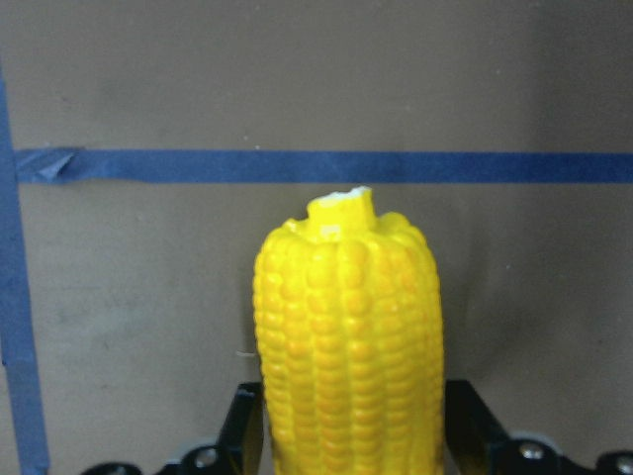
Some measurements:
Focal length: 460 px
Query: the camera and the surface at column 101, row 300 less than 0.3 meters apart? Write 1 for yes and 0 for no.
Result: 1
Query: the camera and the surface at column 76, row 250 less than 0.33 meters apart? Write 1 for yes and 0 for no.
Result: 1
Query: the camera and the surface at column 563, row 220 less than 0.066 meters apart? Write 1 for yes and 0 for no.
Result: 0
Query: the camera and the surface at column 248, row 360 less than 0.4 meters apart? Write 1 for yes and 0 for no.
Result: 1
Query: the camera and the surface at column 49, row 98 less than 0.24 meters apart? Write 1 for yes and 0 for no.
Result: 1
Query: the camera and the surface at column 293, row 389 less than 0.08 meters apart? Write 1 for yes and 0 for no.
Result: 0
